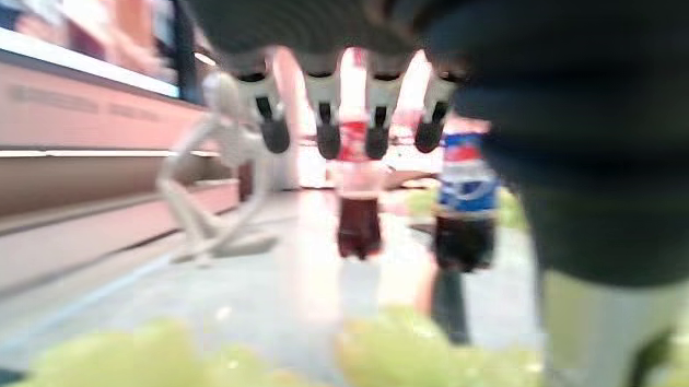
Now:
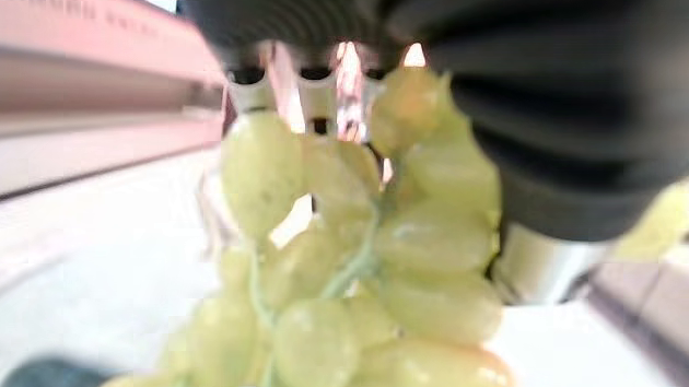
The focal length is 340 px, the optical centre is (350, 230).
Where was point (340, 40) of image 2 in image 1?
on the gripper
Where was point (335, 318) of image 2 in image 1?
out of view
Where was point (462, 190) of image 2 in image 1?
out of view
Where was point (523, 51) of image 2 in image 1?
on the gripper
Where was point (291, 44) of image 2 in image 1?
on the gripper
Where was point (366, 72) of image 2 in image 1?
on the gripper
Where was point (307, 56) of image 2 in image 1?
on the gripper
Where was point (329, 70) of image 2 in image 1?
on the gripper
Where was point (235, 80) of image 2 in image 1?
on the gripper
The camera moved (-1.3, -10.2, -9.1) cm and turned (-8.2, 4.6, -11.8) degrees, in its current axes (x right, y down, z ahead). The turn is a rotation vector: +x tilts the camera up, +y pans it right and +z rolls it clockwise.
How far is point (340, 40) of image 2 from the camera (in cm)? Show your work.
Match in image 1: it moves with the camera, so can't triangulate
Estimated depth ≈ 8.4 cm
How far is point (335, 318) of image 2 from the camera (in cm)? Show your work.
Match in image 1: out of view, so can't triangulate
Estimated depth ≈ 10.3 cm
